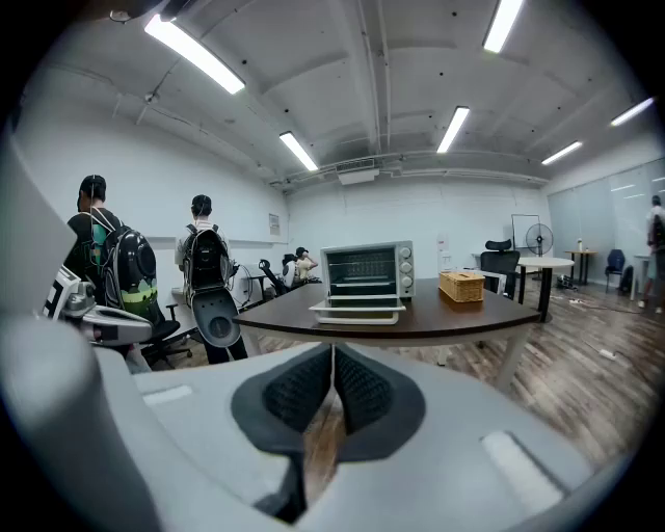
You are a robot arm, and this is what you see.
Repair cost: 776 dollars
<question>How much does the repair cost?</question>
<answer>The repair costs 776 dollars.</answer>
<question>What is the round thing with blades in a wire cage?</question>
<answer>It is an electric fan.</answer>
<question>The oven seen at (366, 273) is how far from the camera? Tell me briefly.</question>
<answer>Roughly 0.85 m.</answer>
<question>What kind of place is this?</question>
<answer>It is a white-walled indoor workspace with tables and a wood-look floor.</answer>
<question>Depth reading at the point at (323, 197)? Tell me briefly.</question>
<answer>It's 4.34 m away.</answer>
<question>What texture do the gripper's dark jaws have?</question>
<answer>A bumpy, textured grip pattern</answer>
